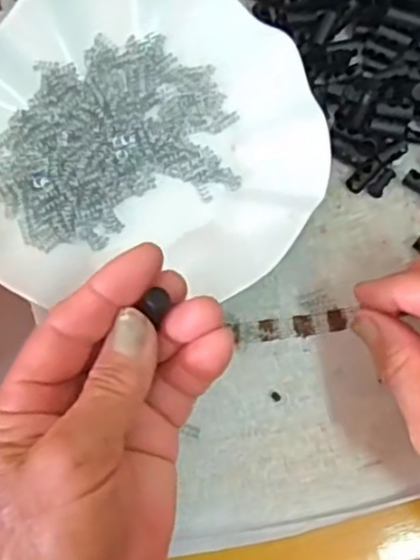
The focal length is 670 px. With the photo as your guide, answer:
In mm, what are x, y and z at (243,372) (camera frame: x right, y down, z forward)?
(16, 44, 319)

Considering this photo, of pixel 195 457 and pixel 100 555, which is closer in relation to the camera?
pixel 100 555

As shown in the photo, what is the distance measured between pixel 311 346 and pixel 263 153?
0.100 metres

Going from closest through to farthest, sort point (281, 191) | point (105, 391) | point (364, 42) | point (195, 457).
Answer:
1. point (105, 391)
2. point (195, 457)
3. point (281, 191)
4. point (364, 42)

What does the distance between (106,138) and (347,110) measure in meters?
0.124

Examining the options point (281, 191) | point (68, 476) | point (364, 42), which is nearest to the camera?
point (68, 476)

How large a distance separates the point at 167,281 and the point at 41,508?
94mm

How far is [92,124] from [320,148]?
11.5 centimetres

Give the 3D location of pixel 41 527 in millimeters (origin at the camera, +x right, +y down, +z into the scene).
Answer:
(-56, 82, 212)

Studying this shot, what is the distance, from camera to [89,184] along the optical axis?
1.083ft

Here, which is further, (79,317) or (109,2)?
(109,2)

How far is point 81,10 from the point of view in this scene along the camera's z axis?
355 millimetres

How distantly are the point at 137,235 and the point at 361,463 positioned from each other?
6.03 inches

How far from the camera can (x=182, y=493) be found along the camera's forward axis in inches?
11.72

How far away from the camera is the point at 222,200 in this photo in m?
0.340

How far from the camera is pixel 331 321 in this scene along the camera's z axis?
330mm

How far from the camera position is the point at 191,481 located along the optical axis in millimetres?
300

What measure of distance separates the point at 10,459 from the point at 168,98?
0.678ft

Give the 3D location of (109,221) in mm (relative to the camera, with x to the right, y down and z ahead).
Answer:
(-50, -29, 330)

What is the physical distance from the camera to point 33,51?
349 millimetres

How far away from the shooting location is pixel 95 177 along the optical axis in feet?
1.084

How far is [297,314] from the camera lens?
0.330 metres

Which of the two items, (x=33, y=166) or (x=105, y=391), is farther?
(x=33, y=166)
